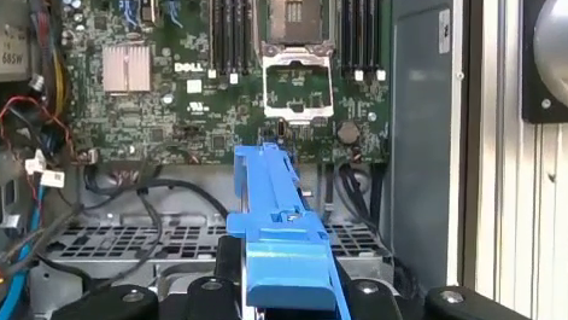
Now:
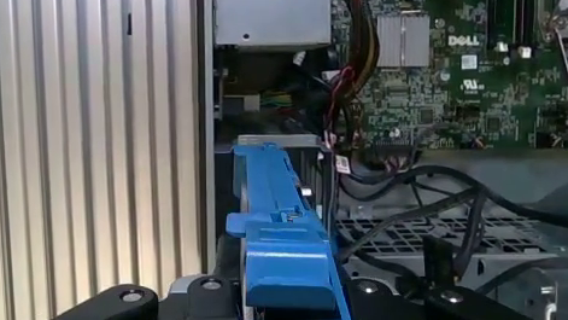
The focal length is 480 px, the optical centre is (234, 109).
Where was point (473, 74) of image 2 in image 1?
[198, 97]
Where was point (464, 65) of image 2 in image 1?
[190, 89]
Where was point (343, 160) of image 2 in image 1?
[56, 174]
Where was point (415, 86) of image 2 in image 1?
[146, 108]
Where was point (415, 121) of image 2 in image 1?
[147, 139]
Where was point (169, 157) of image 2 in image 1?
out of view
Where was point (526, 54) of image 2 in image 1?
[234, 81]
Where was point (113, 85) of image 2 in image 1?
out of view
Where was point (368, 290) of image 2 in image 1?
on the gripper
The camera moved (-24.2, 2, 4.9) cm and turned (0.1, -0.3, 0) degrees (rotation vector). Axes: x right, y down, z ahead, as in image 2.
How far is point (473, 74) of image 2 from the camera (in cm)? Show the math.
In image 1: (198, 97)
Lens distortion: small
Without the rotation = (198, 97) rotated by (-0.1, 0.3, 0) degrees = (201, 98)
Parallax in x = 201 - 473 = -272 px
Pixels from centre = 201 - 234 = -33 px
Depth = (focal length × move right - pixels from centre × move ahead) / parallax = (480 × (-24.2) - (-33) × 4.9) / (-272) = (-11616 - (-161.7)) / (-272) = -11454.3 / (-272) = 42.1 cm
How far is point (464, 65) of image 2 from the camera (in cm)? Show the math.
In image 1: (190, 89)
Lens distortion: small
Without the rotation = (190, 89) rotated by (-0.1, 0.3, 0) degrees = (193, 90)
Parallax in x = 193 - 464 = -271 px
Pixels from centre = 193 - 234 = -41 px
Depth = (focal length × move right - pixels from centre × move ahead) / parallax = (480 × (-24.2) - (-41) × 4.9) / (-271) = (-11616 - (-200.9)) / (-271) = -11415.1 / (-271) = 42.1 cm
